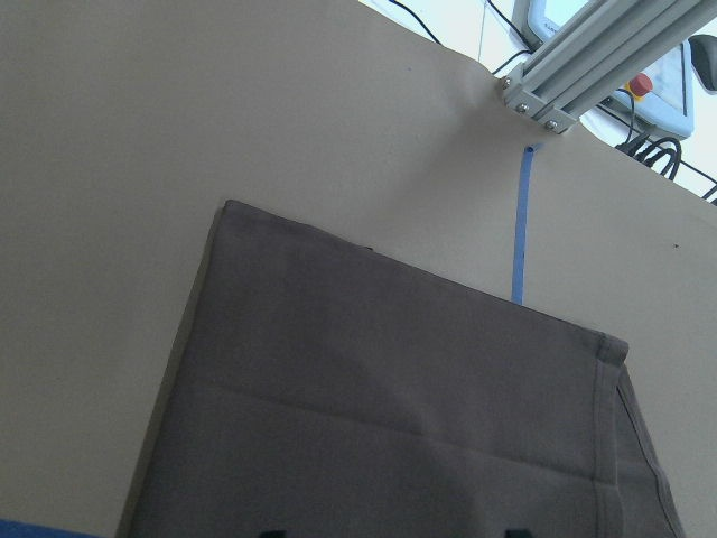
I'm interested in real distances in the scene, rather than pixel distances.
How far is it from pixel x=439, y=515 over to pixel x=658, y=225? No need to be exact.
Roughly 36 cm in a straight line.
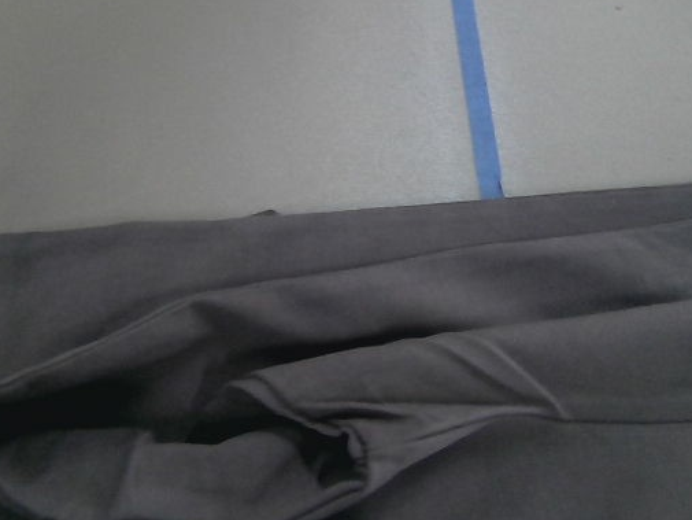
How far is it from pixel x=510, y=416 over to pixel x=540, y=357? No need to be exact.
Roughly 2 cm in a straight line.
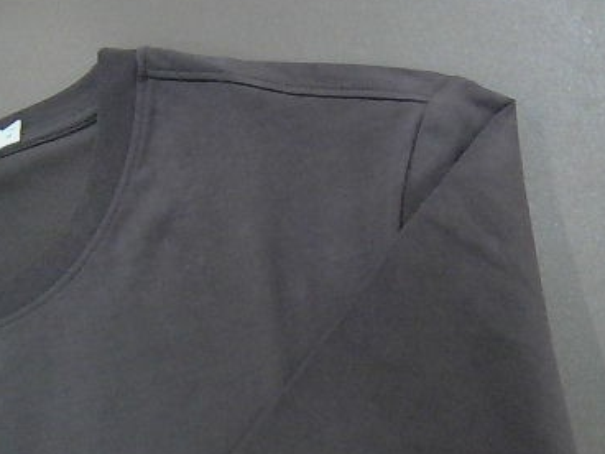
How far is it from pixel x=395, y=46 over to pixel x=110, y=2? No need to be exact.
Roughly 14 cm in a straight line.
